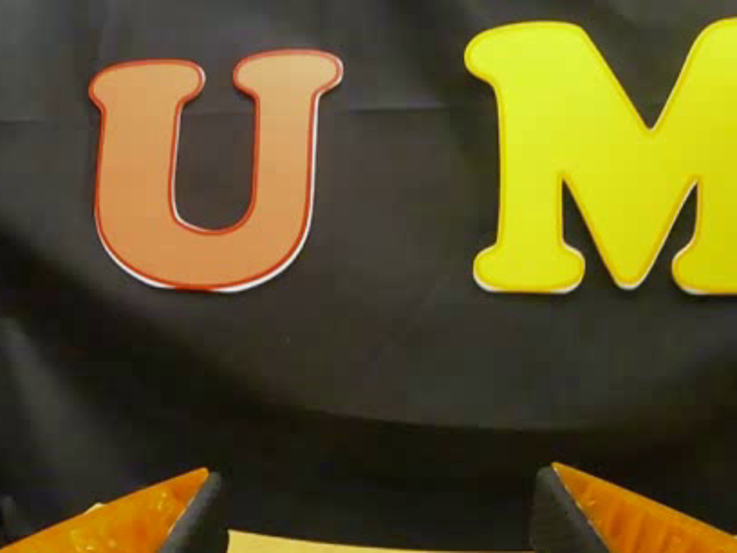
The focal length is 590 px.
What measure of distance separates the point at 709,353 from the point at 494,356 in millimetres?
204

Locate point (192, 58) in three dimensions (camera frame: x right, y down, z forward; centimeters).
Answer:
(-18.7, -25.0, 54.1)

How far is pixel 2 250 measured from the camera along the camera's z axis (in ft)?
2.00

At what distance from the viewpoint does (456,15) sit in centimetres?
46.5

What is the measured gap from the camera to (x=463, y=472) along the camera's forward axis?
54.9 centimetres

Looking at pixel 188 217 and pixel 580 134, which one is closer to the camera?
pixel 580 134

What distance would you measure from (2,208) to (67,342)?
0.20 metres

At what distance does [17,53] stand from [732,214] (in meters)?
0.82

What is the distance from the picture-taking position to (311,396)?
1.835ft

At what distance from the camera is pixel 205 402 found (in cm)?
59.1

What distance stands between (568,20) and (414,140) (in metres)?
0.18

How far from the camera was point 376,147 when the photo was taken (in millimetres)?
501

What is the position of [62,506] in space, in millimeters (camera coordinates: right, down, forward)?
(-438, 391, 694)

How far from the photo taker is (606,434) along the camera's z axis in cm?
50.8

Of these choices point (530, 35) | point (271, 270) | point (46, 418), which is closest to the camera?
point (530, 35)

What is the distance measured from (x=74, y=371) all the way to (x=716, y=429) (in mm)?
702

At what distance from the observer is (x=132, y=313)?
0.58 m

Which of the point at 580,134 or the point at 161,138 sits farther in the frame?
the point at 161,138

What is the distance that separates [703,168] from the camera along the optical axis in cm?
43.2

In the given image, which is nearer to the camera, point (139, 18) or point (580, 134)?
point (580, 134)

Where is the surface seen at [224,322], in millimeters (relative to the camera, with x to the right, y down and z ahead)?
(-142, 54, 560)

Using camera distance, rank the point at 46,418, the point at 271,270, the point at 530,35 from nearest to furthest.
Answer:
the point at 530,35 < the point at 271,270 < the point at 46,418

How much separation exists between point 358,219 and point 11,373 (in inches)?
20.59
